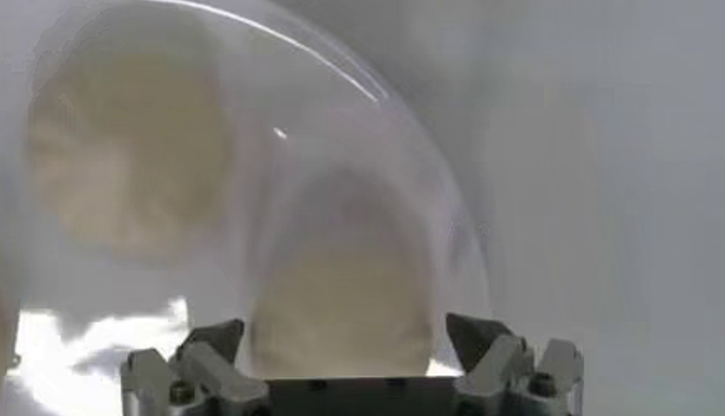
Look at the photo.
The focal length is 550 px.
Question: Estimate the camera's range to the point at (348,46).
Answer: About 26.9 centimetres from the camera.

Question: Tell me how far into the scene the point at (7,9) sits, measured from the camera.
Answer: The point at (7,9) sits about 21.0 centimetres away.

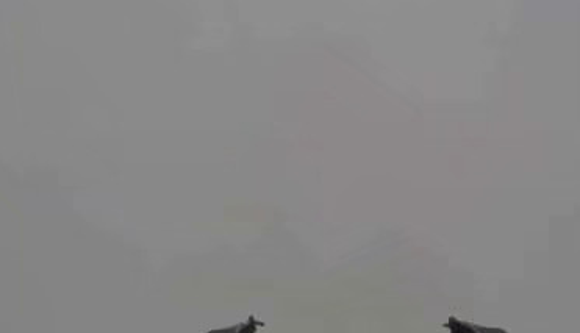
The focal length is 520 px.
Question: Estimate the camera's range to the point at (385,133).
Answer: About 63.6 centimetres from the camera.

Question: Tell me how far into the scene the point at (311,89) sits, measured from the camera.
Answer: The point at (311,89) sits about 63.7 centimetres away.

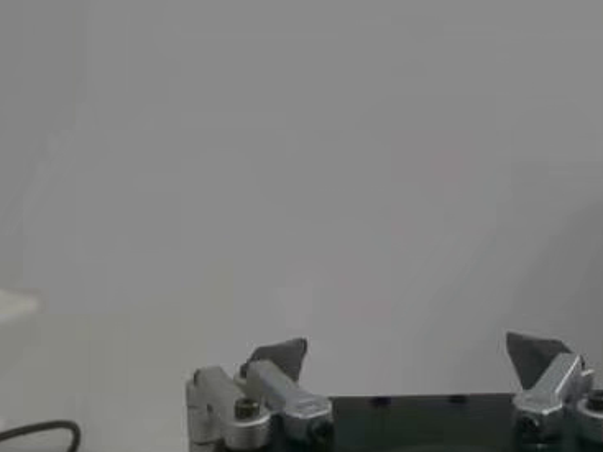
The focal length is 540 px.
Question: Estimate the camera's range to the point at (115,66).
Answer: About 56.5 centimetres from the camera.

Question: Tell me how far into the scene the point at (337,301) sits, measured from the camera.
Answer: The point at (337,301) sits about 57.6 centimetres away.

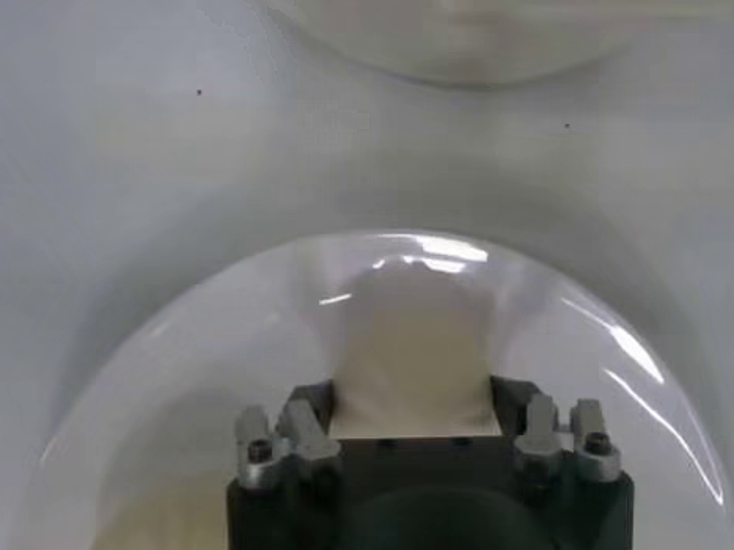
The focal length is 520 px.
Question: Estimate the camera's range to the point at (346,192).
Answer: About 26.4 centimetres from the camera.

Question: Tell me how far into the scene the point at (57,344) sits, measured from the camera.
Answer: The point at (57,344) sits about 25.5 centimetres away.

